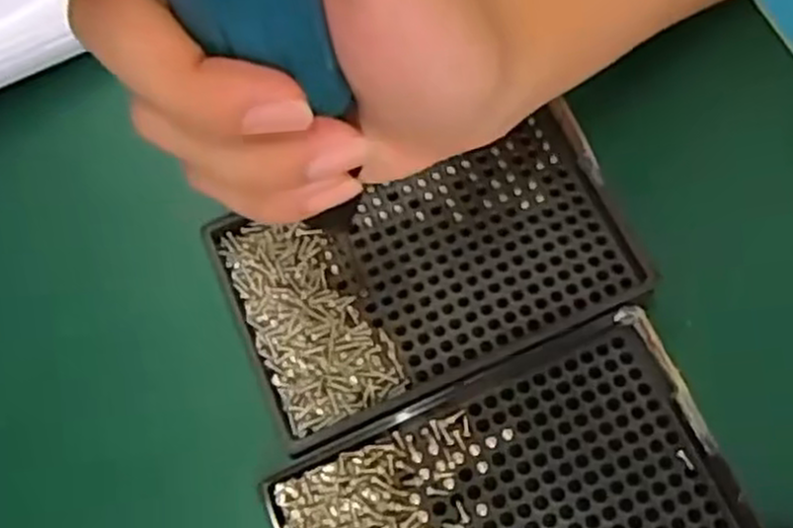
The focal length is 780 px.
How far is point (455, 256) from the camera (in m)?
0.272
